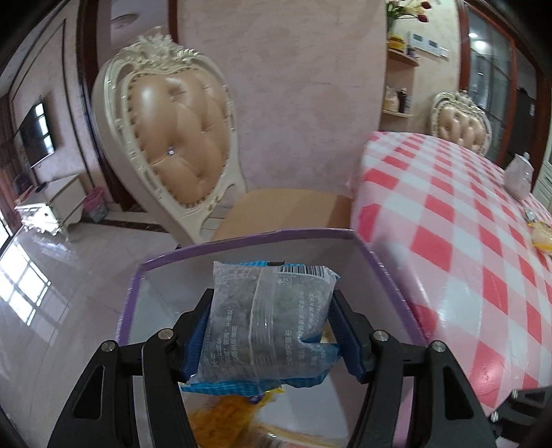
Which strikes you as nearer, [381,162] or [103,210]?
[381,162]

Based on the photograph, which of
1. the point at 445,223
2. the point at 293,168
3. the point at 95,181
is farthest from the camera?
the point at 95,181

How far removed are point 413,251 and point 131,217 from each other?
6.167 feet

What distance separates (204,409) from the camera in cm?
15.1

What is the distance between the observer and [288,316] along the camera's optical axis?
8.7cm

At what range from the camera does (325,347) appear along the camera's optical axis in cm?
8.2

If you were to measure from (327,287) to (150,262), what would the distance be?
0.17 meters

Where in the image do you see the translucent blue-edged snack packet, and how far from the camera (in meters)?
(269,321), 0.085 meters

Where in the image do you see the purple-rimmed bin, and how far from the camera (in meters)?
[248,243], 0.216 meters

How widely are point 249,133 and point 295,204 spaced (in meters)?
0.56

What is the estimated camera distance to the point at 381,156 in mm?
374

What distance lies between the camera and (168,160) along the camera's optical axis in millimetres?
376

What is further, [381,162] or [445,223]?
[381,162]

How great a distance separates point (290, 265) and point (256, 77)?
1012mm

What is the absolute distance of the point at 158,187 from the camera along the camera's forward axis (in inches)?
14.23

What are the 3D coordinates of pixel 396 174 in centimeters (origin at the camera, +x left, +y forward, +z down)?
(-21.8, 31.6, -11.1)

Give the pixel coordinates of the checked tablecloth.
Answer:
[459,221]

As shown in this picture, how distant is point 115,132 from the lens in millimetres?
234

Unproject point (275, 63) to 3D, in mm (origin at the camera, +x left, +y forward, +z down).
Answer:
(-14, 720, -788)

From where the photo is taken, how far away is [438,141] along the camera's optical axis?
0.59 metres
